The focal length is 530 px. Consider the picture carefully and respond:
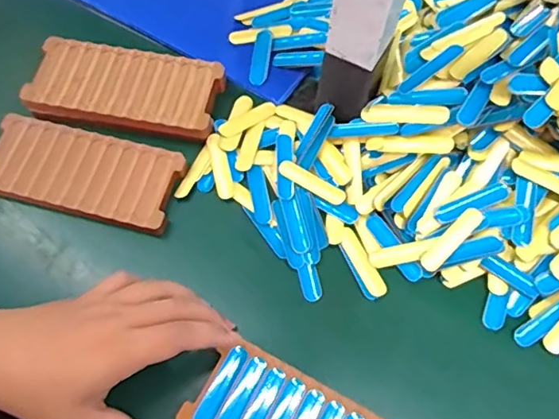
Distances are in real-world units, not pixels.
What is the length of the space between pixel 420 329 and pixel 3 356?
0.300 metres

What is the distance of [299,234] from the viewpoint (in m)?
0.446

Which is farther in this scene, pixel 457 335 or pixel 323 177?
pixel 323 177

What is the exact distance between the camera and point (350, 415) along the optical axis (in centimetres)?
37.5

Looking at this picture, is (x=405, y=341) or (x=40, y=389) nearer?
(x=40, y=389)

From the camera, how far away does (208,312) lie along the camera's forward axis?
38.4 cm

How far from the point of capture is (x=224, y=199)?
1.496 feet

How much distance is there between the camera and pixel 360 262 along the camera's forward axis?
0.436 metres

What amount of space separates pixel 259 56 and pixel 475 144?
21.8cm

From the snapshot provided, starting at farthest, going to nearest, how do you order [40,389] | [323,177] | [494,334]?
1. [323,177]
2. [494,334]
3. [40,389]

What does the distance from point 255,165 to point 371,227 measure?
0.115 m

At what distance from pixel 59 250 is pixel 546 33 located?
44.0cm

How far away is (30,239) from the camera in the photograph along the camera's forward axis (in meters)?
0.442

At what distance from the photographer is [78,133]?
472 millimetres

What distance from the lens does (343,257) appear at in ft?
1.436

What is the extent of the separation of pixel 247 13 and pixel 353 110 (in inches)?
6.93

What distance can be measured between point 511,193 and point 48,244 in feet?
1.266

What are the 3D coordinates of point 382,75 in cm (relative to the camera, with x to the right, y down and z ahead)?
(8.8, -11.4, 45.3)

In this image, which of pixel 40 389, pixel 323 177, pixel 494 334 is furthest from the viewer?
pixel 323 177

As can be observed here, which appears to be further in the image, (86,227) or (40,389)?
(86,227)

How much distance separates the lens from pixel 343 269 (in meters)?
0.435

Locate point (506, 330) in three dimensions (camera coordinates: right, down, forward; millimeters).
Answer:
(175, 93, 417)

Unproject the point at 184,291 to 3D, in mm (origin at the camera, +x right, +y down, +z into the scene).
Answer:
(-70, 60, 389)
